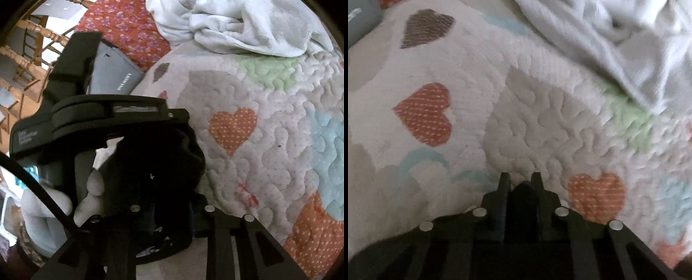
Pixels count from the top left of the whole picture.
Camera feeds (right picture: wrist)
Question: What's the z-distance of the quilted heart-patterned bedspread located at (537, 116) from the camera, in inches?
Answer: 6.0

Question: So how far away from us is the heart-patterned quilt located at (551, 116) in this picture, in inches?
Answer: 6.1

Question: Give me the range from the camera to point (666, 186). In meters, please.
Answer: 0.147

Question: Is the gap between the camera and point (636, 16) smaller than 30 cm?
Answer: Yes

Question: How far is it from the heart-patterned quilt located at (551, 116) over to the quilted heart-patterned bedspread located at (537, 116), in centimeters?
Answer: 1.3

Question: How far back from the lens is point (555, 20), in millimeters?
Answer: 158

